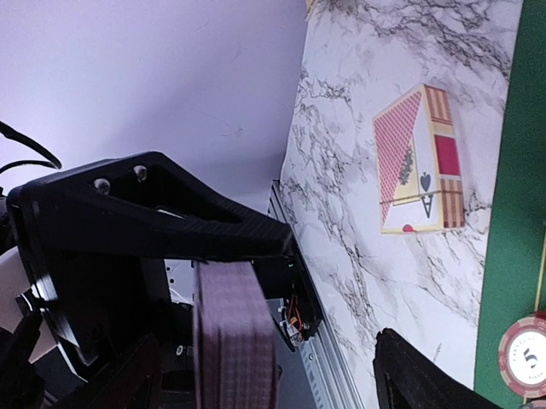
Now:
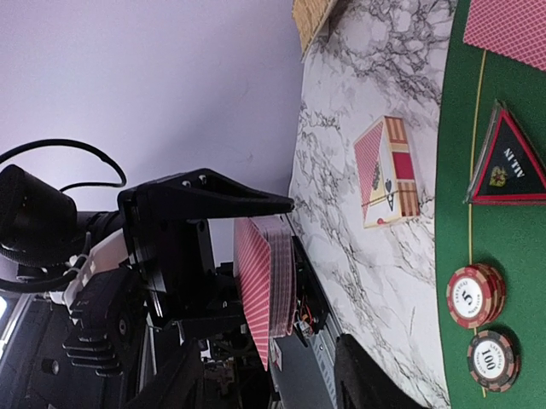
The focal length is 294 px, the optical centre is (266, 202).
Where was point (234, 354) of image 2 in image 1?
hidden
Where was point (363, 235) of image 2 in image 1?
[376, 239]
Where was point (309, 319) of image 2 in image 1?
[298, 323]
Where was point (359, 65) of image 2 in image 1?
[382, 22]
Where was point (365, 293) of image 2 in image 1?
[372, 310]
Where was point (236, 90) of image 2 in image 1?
[226, 53]
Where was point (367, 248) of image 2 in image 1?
[379, 255]
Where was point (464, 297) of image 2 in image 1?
[526, 357]
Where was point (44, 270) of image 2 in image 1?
out of view
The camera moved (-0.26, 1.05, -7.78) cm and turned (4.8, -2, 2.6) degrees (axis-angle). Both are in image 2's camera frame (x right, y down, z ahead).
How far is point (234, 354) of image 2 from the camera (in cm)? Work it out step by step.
In image 1: hidden, so can't triangulate
Depth by eye ≈ 279.5 cm
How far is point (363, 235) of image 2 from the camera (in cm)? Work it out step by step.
In image 1: (376, 239)
Lens distortion: too large to triangulate
Depth by eye ≈ 31.5 cm
